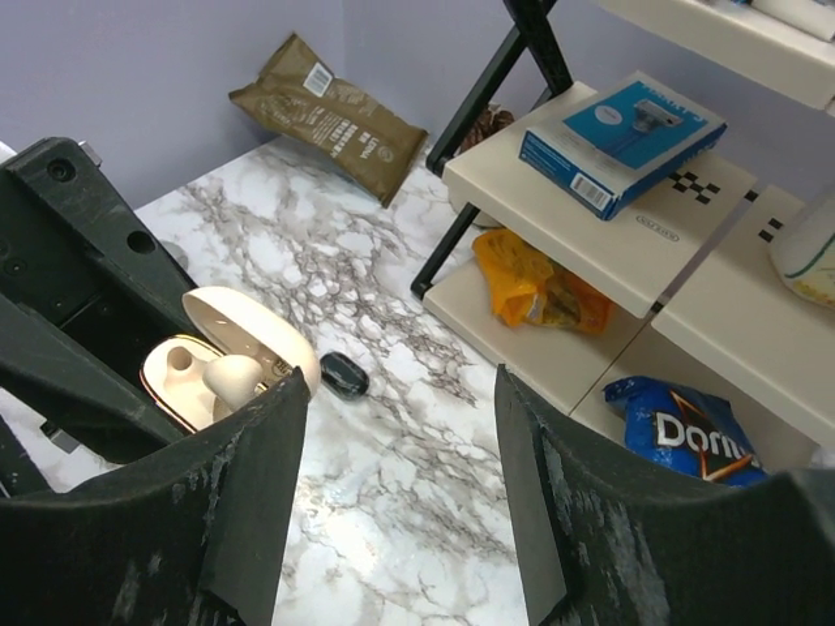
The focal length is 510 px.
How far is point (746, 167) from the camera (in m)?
0.57
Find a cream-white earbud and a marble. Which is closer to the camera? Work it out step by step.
Cream-white earbud: pixel (232, 377), depth ≈ 14.2 cm
Marble: pixel (401, 537), depth ≈ 51.3 cm
Comparison: 14.2 < 51.3
Closer: cream-white earbud
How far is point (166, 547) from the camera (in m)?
0.07
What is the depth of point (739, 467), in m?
0.49
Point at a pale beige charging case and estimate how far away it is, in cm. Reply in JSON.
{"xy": [239, 325], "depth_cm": 15.3}
